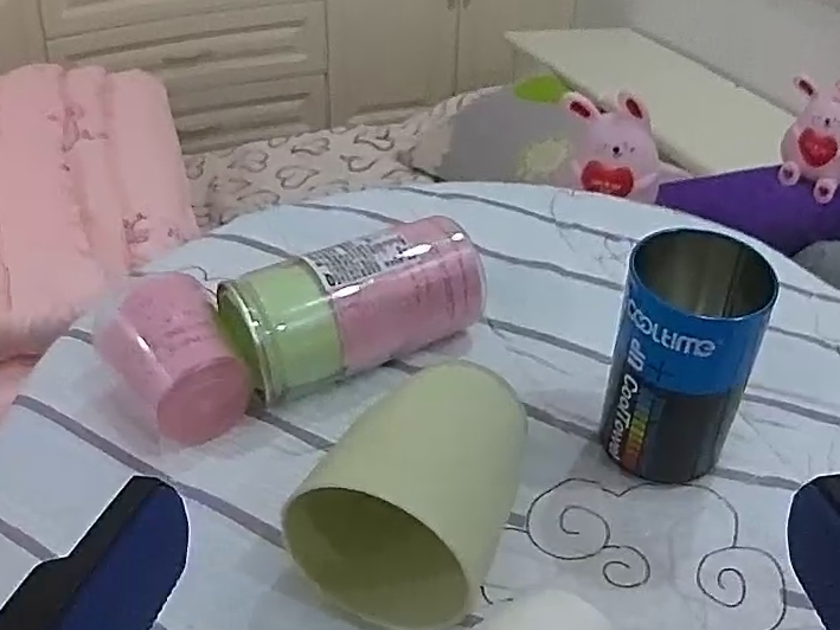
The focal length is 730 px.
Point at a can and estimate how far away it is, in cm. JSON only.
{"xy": [706, 367], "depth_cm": 28.9}
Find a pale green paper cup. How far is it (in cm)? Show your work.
Location: (436, 463)
Endpoints: (347, 431), (493, 553)
Size in pixels = √((493 - 347)² + (553 - 431)²) = 190 px
Physical size ≈ 7.1 cm
Depth = focal length × physical size / size in pixels = 730 × 7.1 / 190 = 27.3 cm
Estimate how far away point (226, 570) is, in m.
0.280
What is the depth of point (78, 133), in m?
1.100
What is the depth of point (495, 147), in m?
1.380
